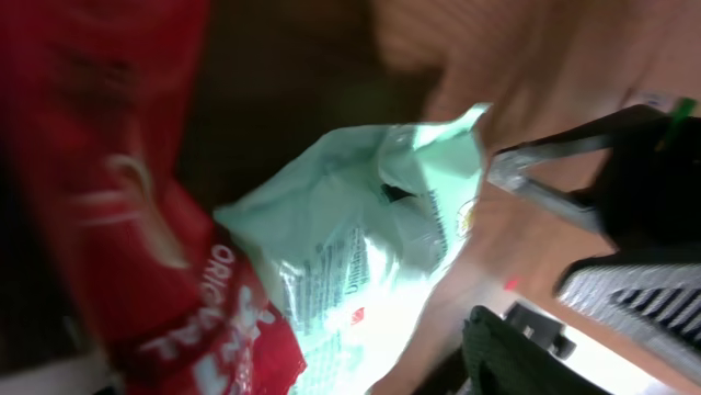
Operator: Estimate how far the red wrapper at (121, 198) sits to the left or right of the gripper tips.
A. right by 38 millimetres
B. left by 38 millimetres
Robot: B
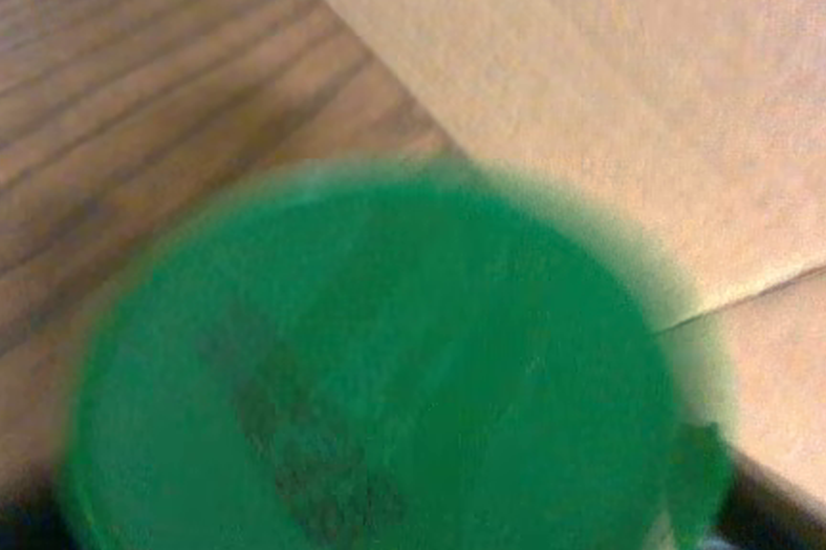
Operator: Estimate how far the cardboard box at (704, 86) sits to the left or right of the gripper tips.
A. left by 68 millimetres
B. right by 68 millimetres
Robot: B
